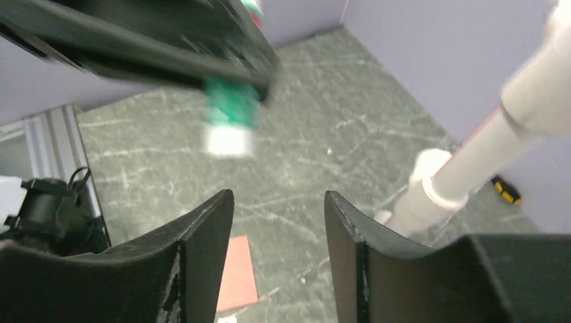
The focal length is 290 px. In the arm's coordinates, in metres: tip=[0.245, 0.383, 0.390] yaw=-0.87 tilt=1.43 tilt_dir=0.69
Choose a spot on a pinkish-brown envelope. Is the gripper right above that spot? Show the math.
Pinkish-brown envelope: at (238, 292)
Where the gripper would land: (273, 295)
Offset right in the picture ≈ -0.056 m
Offset up in the picture ≈ 0.004 m
Picture right, in the arm's axes = (cos(yaw), sin(yaw)) = (cos(-0.87), sin(-0.87)) = (0.645, -0.764)
Picture up, in the arm's axes = (-sin(yaw), cos(yaw)) = (0.764, 0.645)
Move = offset right × picture right + offset up × picture up = -0.056 × (0.645, -0.764) + 0.004 × (0.764, 0.645) = (-0.033, 0.045) m
New position = tip + move = (0.245, 0.383) + (-0.033, 0.045) = (0.212, 0.428) m
Length of the move = √((-0.033)² + 0.045²) = 0.056 m
Lined up (within 0.02 m)? 0.056 ≥ 0.02, so no
